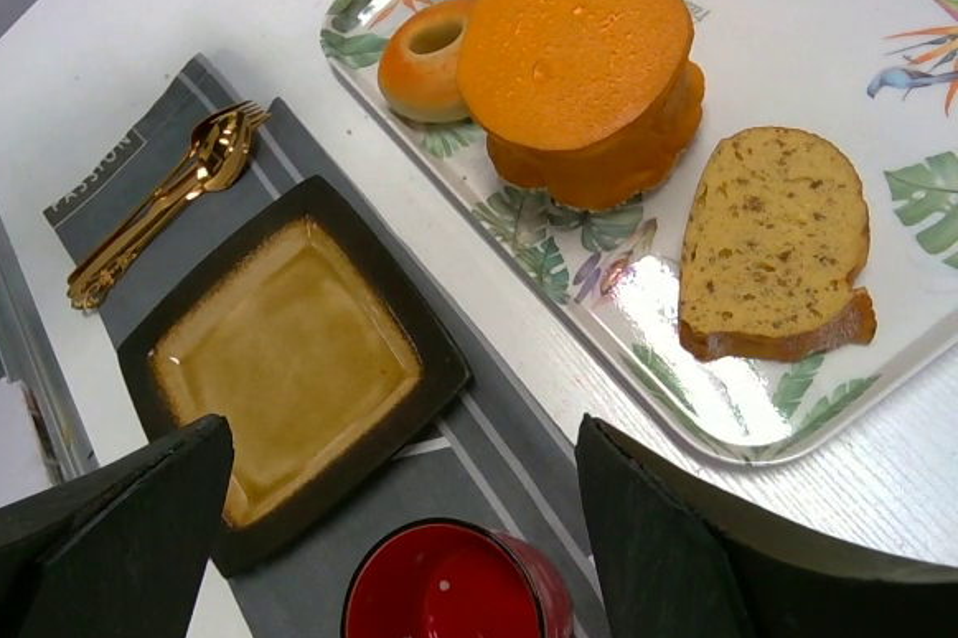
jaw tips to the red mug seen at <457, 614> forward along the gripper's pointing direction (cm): 2.7
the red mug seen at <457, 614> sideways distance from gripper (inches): right: 0.8
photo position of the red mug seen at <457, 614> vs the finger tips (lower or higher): lower
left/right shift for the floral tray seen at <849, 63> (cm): right: 23.0
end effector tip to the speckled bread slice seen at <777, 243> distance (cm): 24.7
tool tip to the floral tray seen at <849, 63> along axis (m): 0.261
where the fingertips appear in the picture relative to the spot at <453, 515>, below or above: above
